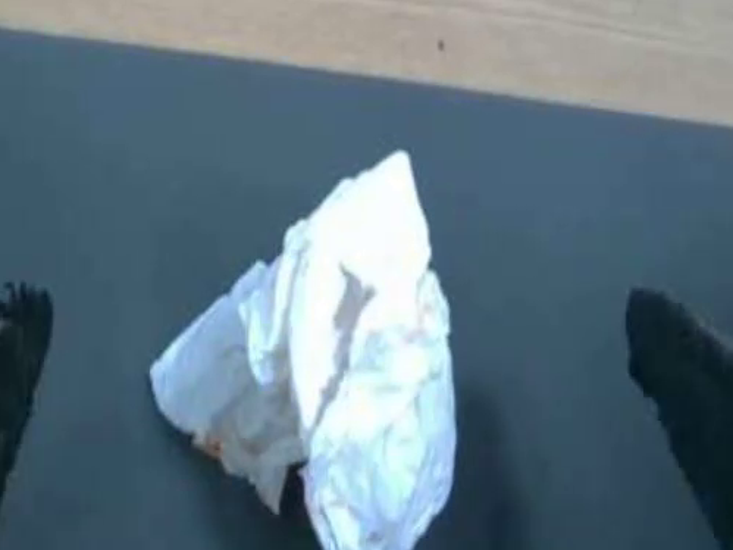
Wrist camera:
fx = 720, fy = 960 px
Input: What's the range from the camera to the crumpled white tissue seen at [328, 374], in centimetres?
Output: 10.6 centimetres.
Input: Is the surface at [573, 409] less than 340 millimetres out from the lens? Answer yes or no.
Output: Yes.
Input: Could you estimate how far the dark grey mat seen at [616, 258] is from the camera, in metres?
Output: 0.196 metres.
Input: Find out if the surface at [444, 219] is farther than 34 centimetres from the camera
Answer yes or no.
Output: No.
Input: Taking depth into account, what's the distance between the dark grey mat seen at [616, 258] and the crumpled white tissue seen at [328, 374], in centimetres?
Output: 11.5 centimetres.
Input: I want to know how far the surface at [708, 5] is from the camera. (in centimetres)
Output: 28.8 centimetres.
